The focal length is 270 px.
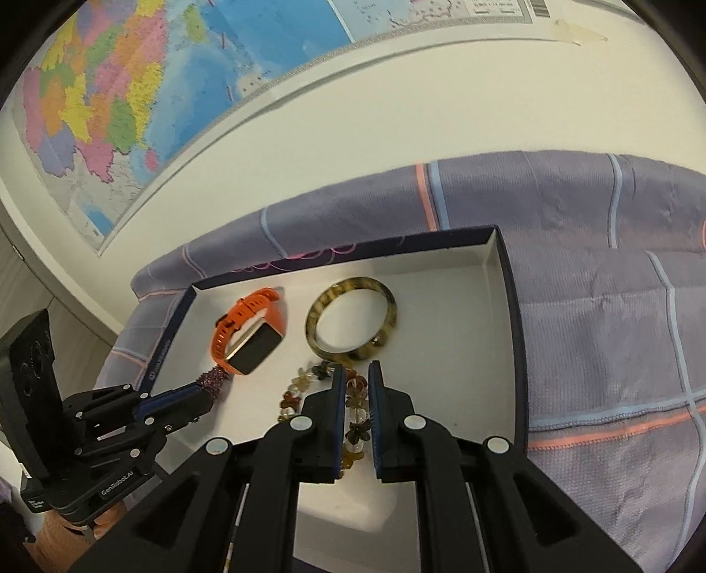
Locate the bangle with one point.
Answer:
(391, 311)

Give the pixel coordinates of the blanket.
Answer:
[596,309]

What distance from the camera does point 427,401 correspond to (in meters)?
0.13

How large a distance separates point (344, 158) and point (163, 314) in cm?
31.9

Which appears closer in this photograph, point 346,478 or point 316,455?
point 316,455

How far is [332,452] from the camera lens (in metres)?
0.07

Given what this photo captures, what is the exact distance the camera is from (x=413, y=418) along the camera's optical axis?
0.264 ft

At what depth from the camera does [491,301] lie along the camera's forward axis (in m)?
0.14

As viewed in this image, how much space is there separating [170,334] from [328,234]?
196mm

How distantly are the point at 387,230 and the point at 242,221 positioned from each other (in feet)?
0.55

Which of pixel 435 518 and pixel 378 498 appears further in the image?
pixel 378 498

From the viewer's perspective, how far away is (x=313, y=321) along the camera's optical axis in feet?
0.60

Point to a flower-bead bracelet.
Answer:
(305, 379)

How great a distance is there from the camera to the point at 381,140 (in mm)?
188

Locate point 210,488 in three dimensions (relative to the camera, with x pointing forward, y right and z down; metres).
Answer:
(0.049, -0.036, 0.046)

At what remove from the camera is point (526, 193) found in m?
0.16

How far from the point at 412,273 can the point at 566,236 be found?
12.3 cm

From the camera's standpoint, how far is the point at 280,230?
25.9 centimetres

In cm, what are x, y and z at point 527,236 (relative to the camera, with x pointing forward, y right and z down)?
(16.2, 12.6, -4.9)

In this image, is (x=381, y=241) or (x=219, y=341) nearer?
(x=381, y=241)
